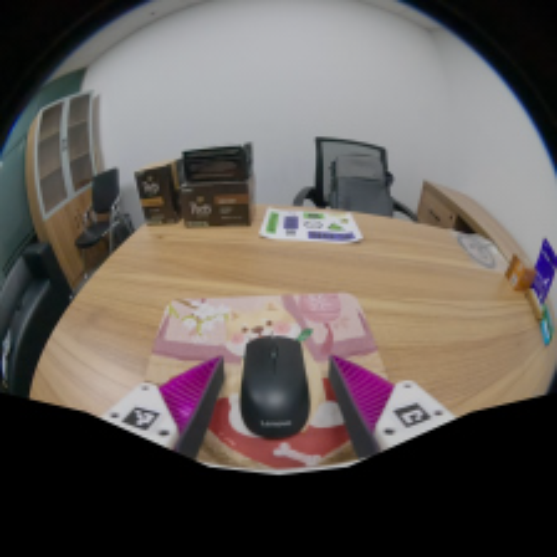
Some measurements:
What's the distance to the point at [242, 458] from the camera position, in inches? 5.3 inches.
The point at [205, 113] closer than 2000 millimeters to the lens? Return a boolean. True
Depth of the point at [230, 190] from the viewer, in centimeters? 39.5 centimeters.
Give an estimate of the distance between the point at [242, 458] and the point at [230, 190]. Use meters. 0.422 meters.
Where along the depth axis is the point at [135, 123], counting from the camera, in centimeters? 120.3 centimeters.
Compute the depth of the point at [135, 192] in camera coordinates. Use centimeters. 165.9 centimeters.
